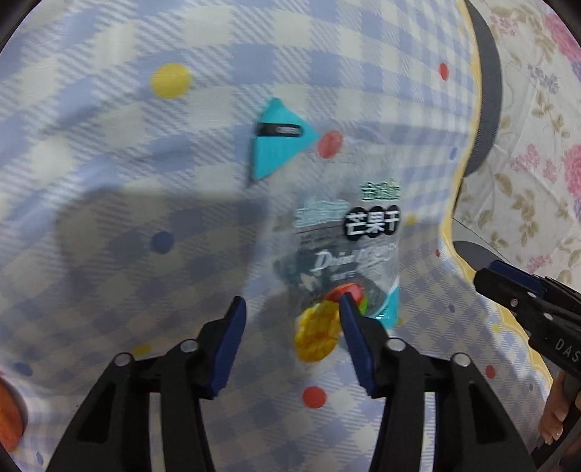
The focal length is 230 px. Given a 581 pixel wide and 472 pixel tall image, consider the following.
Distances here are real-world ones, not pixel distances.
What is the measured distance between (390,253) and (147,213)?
0.13 meters

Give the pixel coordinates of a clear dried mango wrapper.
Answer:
(342, 254)

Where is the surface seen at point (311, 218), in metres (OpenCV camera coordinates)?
(0.010, -0.008, 0.110)

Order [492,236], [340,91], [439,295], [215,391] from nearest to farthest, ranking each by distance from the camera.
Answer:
[215,391] < [340,91] < [439,295] < [492,236]

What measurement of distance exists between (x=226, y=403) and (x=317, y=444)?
0.06 m

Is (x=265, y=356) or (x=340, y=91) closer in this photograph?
(x=340, y=91)

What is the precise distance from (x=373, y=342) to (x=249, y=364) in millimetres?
89

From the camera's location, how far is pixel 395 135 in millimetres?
121

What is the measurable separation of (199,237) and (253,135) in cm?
5.2

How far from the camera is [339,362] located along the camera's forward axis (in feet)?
0.45

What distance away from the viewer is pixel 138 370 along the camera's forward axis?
0.06m

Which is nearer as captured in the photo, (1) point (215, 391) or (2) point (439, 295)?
(1) point (215, 391)

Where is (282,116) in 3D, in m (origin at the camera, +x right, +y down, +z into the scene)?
(-0.003, -0.046, 0.082)

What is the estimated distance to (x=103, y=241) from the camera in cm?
7.0

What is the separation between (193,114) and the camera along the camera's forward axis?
6.6 cm

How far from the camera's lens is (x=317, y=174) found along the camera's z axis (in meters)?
0.11

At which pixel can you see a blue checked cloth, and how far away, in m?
[103,179], 0.060 m

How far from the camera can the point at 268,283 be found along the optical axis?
5.91 inches

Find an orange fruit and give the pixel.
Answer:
(3, 410)

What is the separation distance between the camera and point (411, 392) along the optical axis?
2.00 inches
